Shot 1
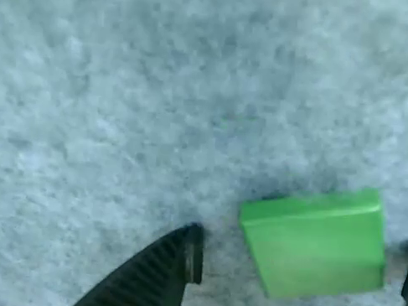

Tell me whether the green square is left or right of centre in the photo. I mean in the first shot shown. Right.
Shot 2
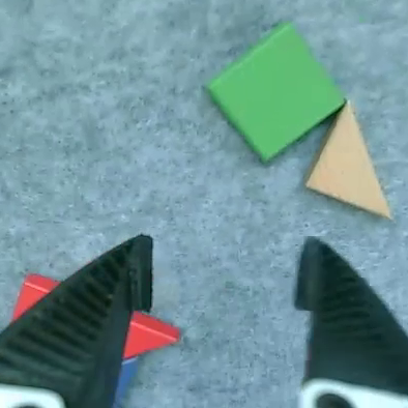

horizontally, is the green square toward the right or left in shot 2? Right.
